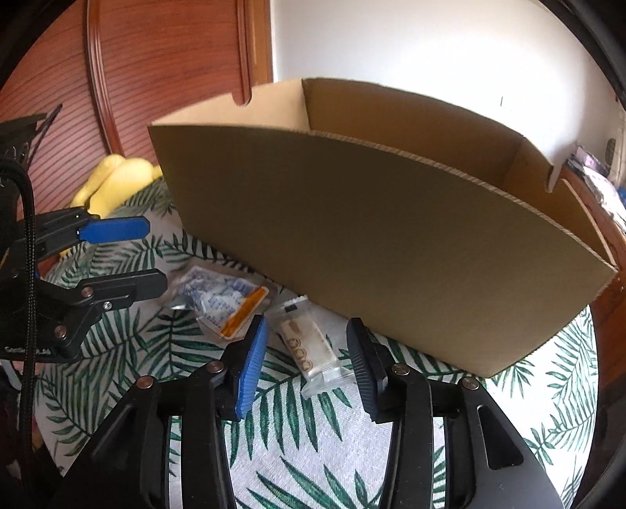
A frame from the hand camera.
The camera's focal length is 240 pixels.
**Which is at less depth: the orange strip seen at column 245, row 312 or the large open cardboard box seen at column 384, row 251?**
large open cardboard box

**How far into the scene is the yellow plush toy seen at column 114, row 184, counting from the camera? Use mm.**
467

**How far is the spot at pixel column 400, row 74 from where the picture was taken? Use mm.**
1260

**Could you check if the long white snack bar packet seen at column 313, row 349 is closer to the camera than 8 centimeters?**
Nope.

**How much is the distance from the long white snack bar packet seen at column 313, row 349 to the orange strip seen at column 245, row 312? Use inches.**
2.2

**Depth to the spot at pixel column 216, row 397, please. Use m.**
0.067

